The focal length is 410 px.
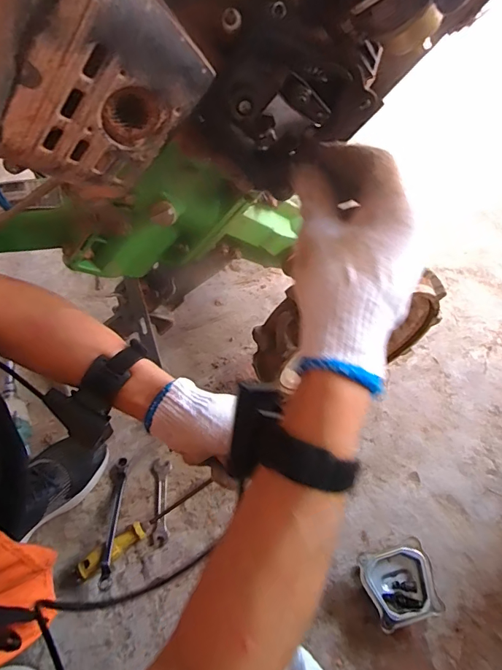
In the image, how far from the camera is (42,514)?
2.147 feet

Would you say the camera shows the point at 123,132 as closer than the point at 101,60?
No

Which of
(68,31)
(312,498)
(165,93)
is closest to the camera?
(68,31)

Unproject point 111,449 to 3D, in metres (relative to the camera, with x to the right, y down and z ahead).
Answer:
(-0.265, 0.218, 0.776)

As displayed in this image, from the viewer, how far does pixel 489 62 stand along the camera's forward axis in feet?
3.68

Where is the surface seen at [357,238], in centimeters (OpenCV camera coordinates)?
(6.7, -6.1, 25.6)

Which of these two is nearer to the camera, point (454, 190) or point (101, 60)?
point (101, 60)

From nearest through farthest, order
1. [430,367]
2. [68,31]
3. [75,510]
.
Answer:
[68,31]
[75,510]
[430,367]

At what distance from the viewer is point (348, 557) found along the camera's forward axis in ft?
2.35

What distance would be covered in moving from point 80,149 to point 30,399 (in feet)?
2.39

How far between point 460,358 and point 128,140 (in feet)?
2.83

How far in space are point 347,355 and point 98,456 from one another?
0.62 metres

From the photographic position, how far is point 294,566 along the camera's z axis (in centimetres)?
23.9

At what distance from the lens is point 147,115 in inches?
9.19

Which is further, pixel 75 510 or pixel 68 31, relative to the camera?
pixel 75 510

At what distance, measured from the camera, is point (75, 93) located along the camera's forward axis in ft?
0.67

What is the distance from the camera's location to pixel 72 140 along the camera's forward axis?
0.730 ft

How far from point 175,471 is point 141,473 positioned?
0.202 ft

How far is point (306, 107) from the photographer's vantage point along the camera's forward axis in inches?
11.64

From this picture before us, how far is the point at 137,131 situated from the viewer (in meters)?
0.24

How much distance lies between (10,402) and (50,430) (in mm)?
90

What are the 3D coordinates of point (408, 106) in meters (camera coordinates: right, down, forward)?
(0.413, -0.600, 1.073)

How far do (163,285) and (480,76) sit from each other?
1066 mm
